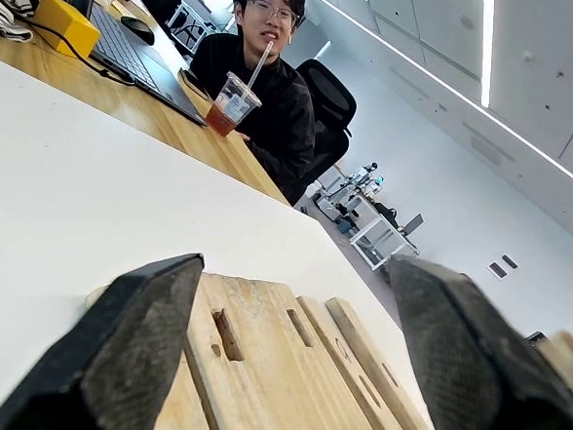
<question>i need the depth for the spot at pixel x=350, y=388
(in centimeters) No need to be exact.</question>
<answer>approximately 26cm</answer>
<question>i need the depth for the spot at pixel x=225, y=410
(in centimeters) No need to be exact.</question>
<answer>approximately 14cm</answer>
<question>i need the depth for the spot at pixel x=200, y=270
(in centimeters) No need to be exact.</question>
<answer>approximately 9cm</answer>
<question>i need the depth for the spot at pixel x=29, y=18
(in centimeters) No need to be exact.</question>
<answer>approximately 38cm</answer>
